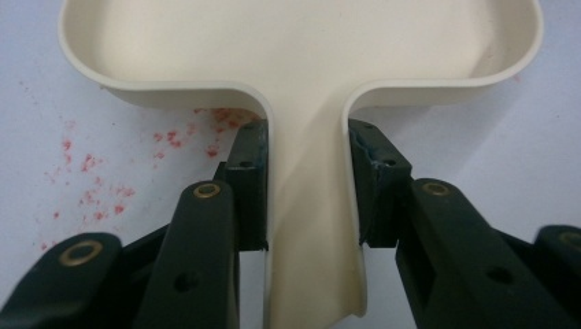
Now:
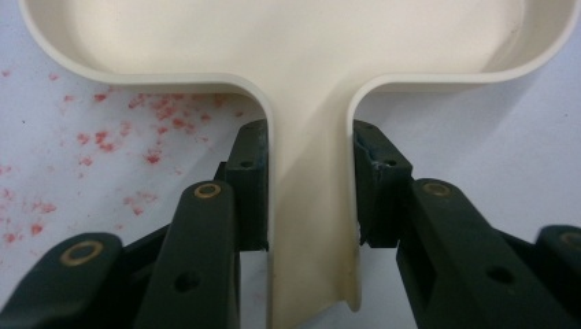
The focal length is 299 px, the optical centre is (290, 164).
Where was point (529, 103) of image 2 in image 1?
[517, 112]
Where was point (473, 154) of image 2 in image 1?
[467, 159]
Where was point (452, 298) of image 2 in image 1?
on the gripper
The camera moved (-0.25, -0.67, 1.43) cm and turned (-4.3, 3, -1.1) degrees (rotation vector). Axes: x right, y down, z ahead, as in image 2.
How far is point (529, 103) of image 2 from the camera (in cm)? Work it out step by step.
Match in image 1: (517, 112)
Lens distortion: small
Without the rotation = (517, 112) rotated by (4.3, -3, 1.1) degrees = (498, 95)
Parallax in x = 498 - 529 = -31 px
Pixels from centre = 498 - 290 = 208 px
Depth = (focal length * move right - pixels from centre * move ahead) / parallax = (299 * (-0.25) - 208 * 1.43) / (-31) = (-74.75 - 297.44) / (-31) = -372.19 / (-31) = 12.0 cm
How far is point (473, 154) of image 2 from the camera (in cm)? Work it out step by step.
Match in image 1: (467, 159)
Lens distortion: small
Without the rotation = (467, 159) rotated by (4.3, -3, 1.1) degrees = (447, 140)
Parallax in x = 447 - 473 = -26 px
Pixels from centre = 447 - 290 = 157 px
Depth = (focal length * move right - pixels from centre * move ahead) / parallax = (299 * (-0.25) - 157 * 1.43) / (-26) = (-74.75 - 224.51) / (-26) = -299.26 / (-26) = 11.5 cm
